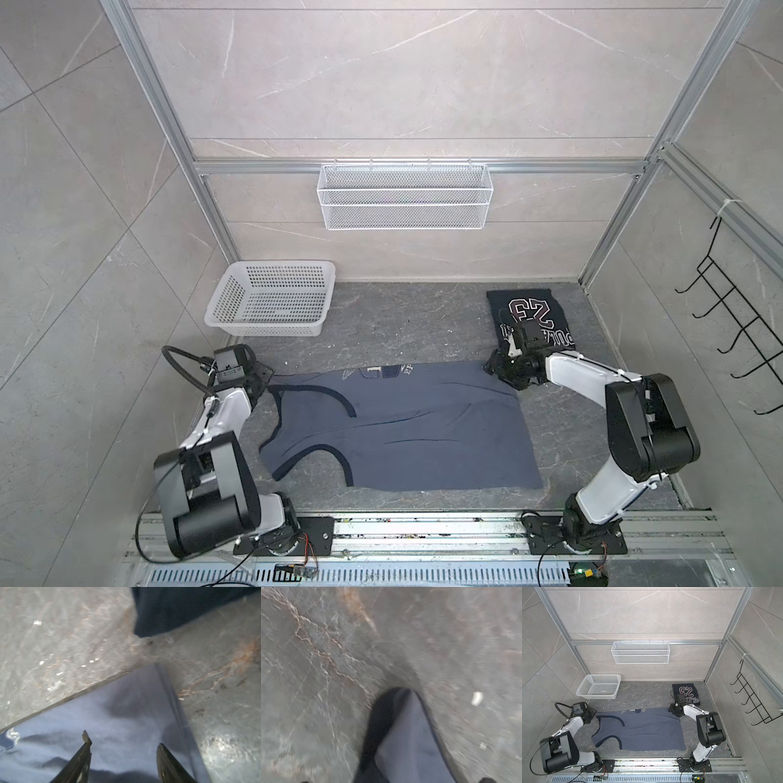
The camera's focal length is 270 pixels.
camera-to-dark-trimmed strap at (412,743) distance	0.181 m.
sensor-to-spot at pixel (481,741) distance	0.206 m.
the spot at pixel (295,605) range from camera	0.144 m.
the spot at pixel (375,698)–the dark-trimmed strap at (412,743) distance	0.039 m.
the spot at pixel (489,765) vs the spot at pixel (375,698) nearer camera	The spot at pixel (375,698).
